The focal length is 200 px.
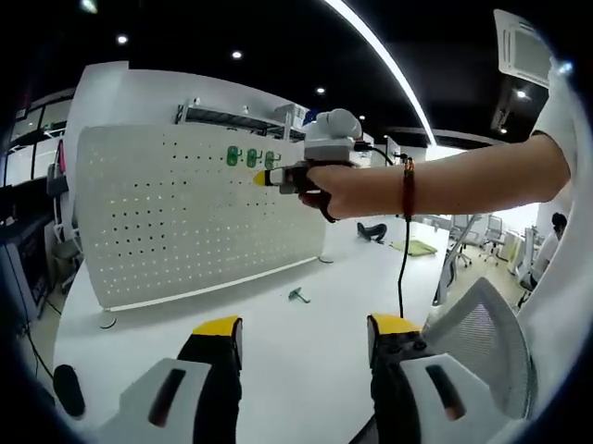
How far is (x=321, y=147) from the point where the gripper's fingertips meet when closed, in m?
0.191

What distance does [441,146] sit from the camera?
4.240 meters

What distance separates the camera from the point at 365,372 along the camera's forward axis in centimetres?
23.9

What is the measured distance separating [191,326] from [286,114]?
2.880 metres

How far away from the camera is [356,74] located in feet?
7.979

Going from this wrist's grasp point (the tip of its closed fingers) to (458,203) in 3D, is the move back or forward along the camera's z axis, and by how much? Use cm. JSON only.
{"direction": "forward", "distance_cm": 1.9}

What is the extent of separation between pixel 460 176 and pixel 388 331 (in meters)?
0.155

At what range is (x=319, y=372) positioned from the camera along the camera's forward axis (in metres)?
0.243

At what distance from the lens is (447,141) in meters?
3.918

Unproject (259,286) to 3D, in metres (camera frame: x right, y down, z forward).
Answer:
(-0.106, 0.154, 0.481)

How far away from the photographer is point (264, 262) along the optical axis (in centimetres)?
53.3

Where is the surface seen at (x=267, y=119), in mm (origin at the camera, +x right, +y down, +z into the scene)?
(-476, -1499, 2432)

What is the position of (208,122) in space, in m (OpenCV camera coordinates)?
(-1.326, -1.496, 2.304)

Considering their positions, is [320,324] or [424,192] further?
[320,324]

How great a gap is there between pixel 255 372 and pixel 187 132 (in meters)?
0.438

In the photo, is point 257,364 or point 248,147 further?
point 248,147

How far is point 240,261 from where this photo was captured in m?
0.473

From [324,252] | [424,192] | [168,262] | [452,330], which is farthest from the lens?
[324,252]

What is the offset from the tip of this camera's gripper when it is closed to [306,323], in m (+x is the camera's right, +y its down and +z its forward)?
(0.013, 0.146, 0.239)

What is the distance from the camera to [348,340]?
0.317 meters

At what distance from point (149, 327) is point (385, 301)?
1.795ft

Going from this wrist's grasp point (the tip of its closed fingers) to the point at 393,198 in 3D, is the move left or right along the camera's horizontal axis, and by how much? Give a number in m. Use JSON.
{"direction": "right", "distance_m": 0.096}

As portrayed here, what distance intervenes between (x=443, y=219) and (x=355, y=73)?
2846mm

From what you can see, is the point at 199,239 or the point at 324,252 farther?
the point at 324,252

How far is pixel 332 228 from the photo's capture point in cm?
118.7

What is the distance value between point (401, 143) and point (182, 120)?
5.846m

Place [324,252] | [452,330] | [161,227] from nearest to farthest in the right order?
[452,330] → [161,227] → [324,252]
